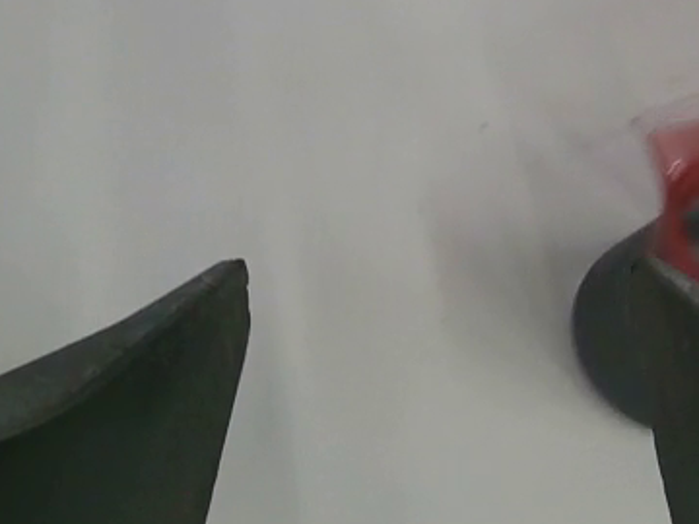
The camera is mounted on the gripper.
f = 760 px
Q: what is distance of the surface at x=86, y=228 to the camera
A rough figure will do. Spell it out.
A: thirty-seven centimetres
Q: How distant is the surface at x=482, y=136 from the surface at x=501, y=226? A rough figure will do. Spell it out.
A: five centimetres
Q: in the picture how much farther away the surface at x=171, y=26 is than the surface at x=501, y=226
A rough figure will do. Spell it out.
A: six centimetres
